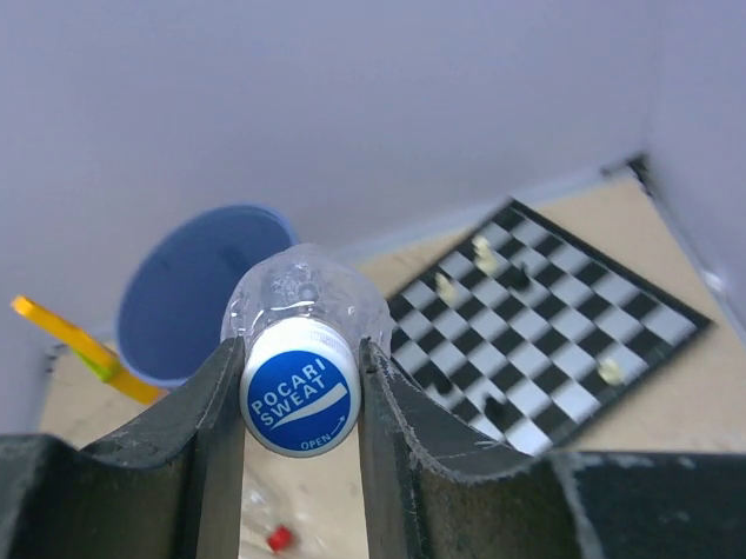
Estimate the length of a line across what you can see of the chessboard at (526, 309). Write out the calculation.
True size ~ 30.7 cm
Edge pixels: (465, 235), (607, 407)
Size in pixels = sqrt((607 - 465)**2 + (407 - 235)**2) = 223 px
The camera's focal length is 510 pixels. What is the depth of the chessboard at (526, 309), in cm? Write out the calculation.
Depth = focal length * true size / size in pixels = 510 * 30.7 / 223 = 70.2 cm
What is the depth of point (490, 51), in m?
0.612
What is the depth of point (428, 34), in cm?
59.3
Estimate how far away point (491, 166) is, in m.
0.752
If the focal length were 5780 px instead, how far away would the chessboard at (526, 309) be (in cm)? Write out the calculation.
Depth = focal length * true size / size in pixels = 5780 * 30.7 / 223 = 795.7 cm
